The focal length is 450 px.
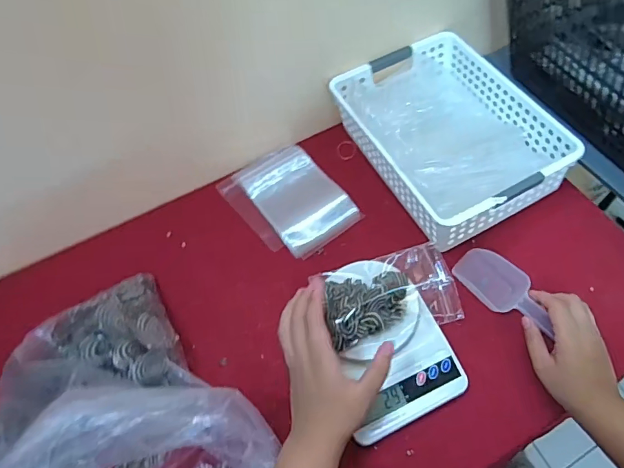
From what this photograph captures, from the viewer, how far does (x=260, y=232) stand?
2.032 feet

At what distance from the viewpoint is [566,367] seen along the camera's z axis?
40.5 cm

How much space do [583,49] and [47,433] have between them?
1.969ft

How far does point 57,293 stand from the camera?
25.11 inches

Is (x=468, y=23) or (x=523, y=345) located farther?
(x=468, y=23)

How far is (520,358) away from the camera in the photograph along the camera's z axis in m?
0.446

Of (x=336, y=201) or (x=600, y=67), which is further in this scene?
(x=336, y=201)

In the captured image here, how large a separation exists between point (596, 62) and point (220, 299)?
519 millimetres

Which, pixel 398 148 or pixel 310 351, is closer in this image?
pixel 310 351

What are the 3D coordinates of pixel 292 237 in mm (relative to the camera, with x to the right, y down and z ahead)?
(-19, 4, 602)

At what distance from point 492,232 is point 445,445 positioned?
269mm

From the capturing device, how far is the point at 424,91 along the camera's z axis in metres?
0.681

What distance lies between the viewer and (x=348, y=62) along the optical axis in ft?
2.458

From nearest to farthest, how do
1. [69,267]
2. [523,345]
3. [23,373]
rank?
1. [523,345]
2. [23,373]
3. [69,267]

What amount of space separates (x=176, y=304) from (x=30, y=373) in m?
0.148

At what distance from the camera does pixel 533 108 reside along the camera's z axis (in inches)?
21.51

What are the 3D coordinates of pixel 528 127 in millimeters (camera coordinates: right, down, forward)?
(293, -144, 562)

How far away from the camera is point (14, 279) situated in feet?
2.102

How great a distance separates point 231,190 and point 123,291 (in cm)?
19.0

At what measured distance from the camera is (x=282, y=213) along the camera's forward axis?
0.626m

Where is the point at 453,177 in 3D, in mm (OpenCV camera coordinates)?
(170, -68, 512)

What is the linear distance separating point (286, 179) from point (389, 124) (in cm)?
16.4

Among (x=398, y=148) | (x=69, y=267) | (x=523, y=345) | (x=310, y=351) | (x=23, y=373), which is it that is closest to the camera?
(x=310, y=351)
